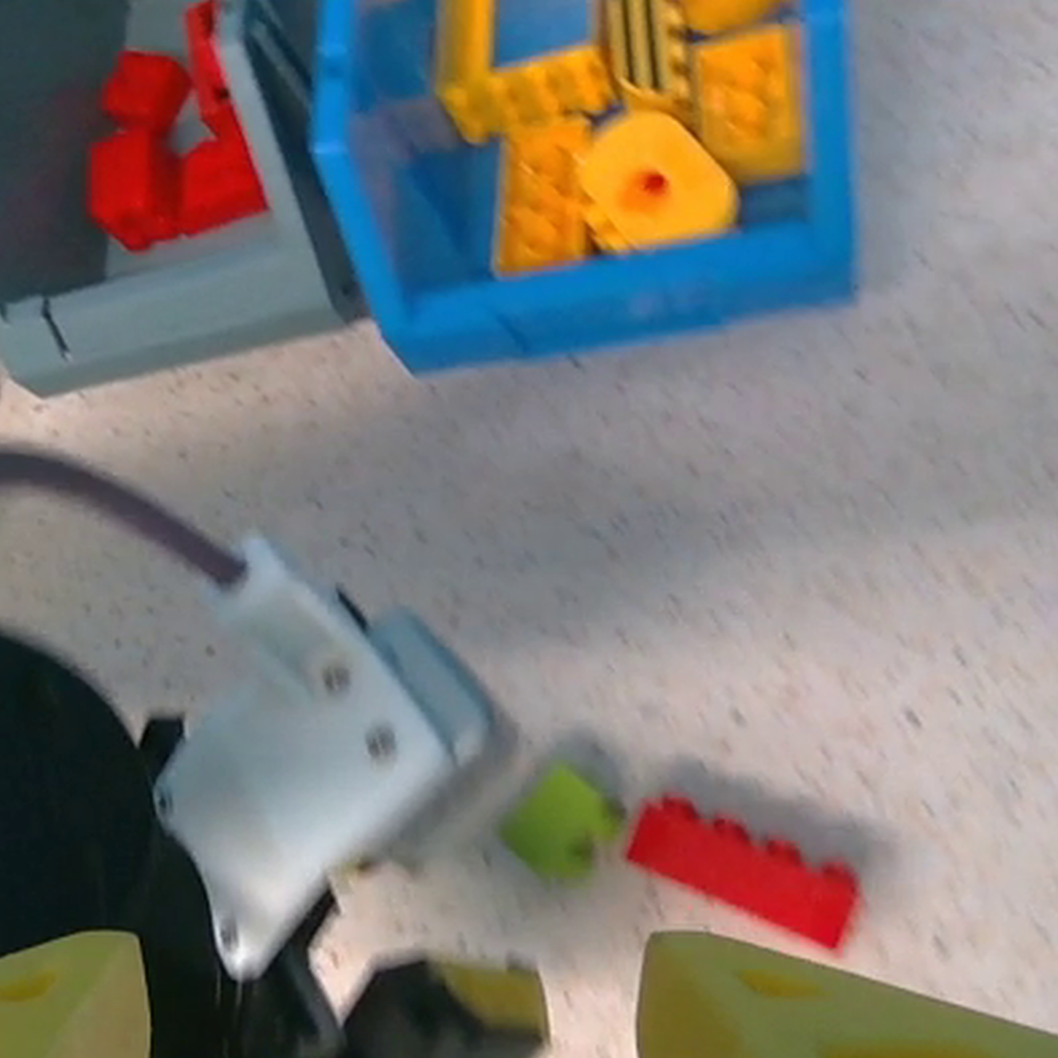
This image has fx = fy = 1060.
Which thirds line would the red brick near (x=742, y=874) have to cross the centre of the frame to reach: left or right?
left
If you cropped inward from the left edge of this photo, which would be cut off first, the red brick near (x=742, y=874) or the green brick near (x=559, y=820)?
the green brick
